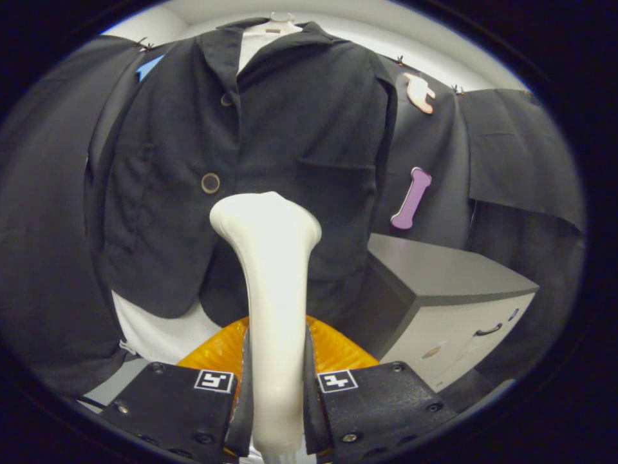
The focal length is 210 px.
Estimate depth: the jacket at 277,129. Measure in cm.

About 22 cm.

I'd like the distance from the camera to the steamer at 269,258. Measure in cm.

Looks like 13 cm.

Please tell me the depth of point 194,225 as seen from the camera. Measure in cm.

About 21 cm.

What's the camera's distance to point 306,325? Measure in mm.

Depth: 120 mm.

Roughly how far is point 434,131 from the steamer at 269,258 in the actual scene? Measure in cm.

I get 105 cm.

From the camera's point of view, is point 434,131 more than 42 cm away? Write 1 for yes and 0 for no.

1

